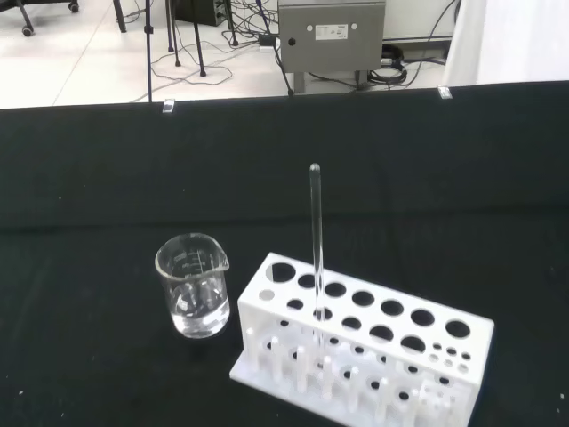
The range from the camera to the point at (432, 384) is 50 cm.
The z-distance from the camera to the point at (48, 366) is 58 cm.
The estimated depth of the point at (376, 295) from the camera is 52 cm.
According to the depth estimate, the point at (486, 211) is 74 cm from the camera.
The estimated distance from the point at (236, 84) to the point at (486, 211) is 199 cm.
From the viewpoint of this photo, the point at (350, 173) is 81 cm away.
